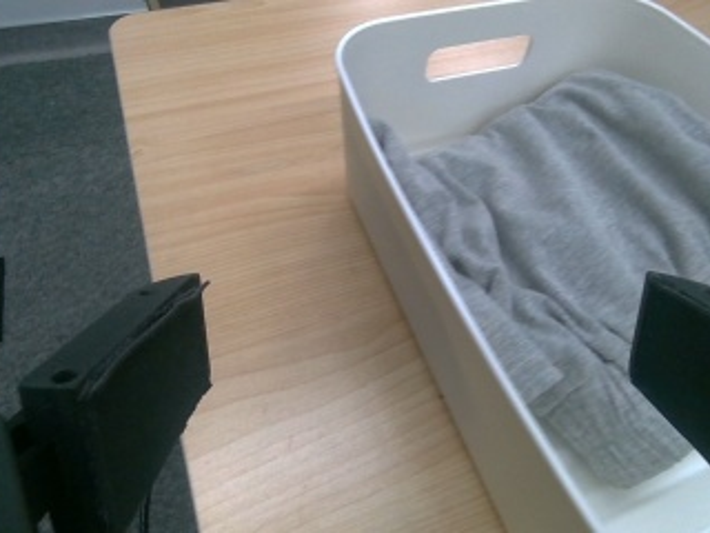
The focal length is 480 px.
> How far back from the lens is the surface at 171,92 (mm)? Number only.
354
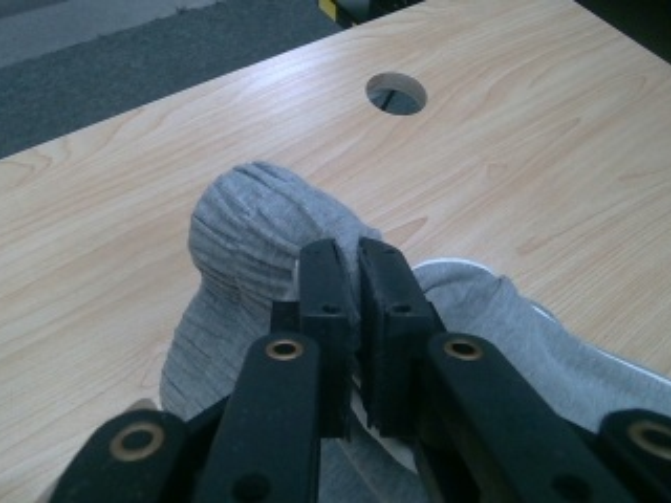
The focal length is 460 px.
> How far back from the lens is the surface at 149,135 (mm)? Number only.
311
